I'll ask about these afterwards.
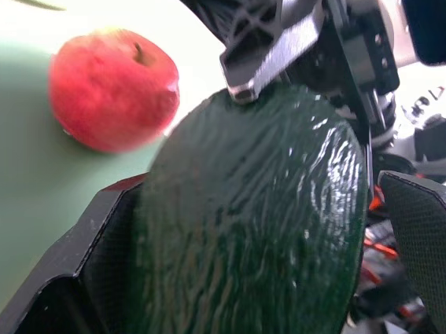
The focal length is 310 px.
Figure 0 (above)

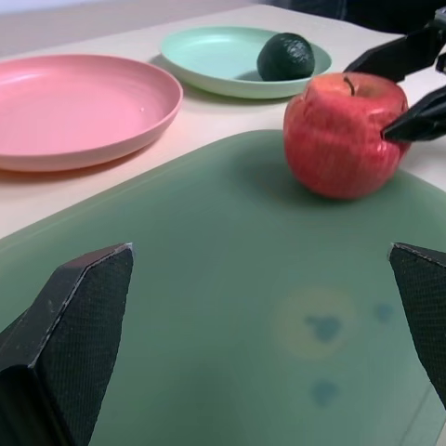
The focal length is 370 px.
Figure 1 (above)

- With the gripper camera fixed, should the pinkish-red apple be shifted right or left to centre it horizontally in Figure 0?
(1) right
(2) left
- 1
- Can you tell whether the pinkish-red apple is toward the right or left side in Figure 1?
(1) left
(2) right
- 2
